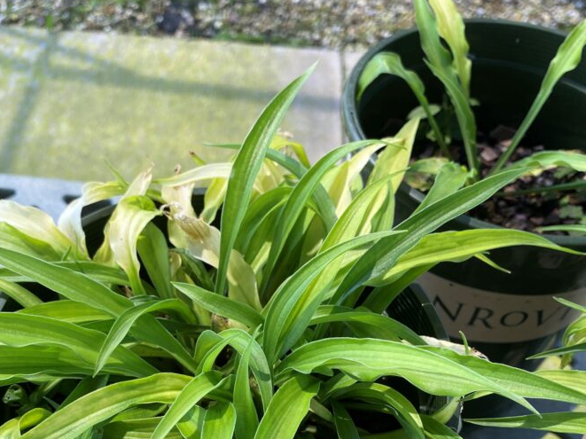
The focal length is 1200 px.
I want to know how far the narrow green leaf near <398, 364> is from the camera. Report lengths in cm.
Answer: about 49cm
